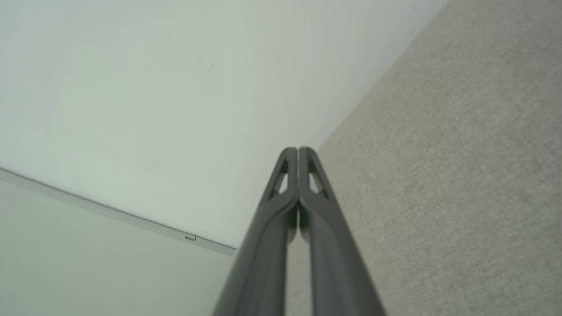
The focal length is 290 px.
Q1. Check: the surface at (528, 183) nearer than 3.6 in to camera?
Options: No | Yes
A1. No

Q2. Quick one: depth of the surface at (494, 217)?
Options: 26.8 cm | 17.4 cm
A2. 17.4 cm

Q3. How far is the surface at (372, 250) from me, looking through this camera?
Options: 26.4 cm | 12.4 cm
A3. 26.4 cm

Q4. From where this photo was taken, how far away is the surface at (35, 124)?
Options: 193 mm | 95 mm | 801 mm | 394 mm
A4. 801 mm

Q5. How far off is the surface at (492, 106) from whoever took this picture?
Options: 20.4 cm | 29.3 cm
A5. 20.4 cm

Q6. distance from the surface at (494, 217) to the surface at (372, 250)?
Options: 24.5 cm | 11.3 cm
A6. 11.3 cm

